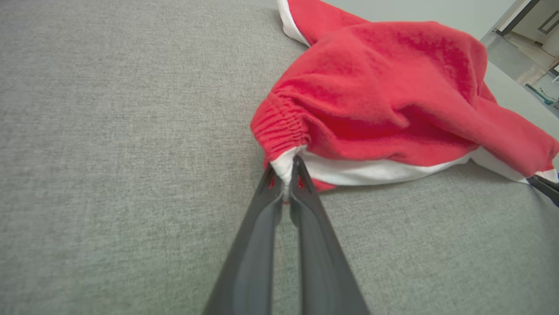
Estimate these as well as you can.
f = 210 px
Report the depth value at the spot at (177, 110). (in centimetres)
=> 12.9
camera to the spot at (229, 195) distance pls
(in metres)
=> 0.109
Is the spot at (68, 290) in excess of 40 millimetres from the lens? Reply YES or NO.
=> YES
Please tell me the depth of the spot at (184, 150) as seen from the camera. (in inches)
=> 4.6
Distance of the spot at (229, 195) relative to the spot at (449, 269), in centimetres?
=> 13.4
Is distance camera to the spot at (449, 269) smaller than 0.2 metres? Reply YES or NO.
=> YES
